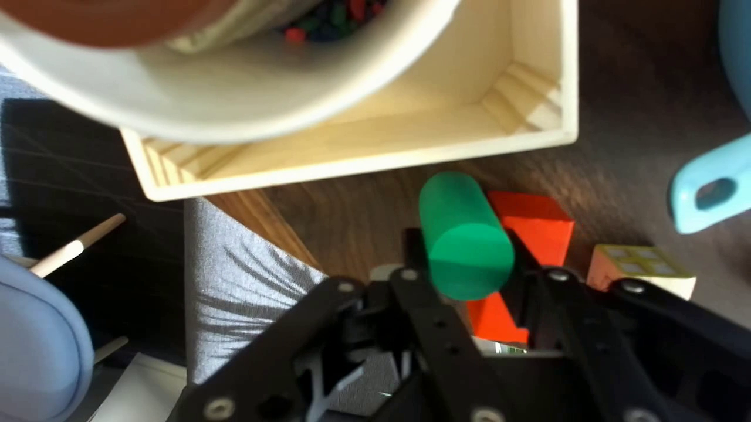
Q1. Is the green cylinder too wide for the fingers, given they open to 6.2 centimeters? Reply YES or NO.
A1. NO

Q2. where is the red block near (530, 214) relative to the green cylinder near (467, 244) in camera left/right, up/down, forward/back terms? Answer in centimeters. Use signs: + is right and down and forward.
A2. +3.0, -1.0, +2.7

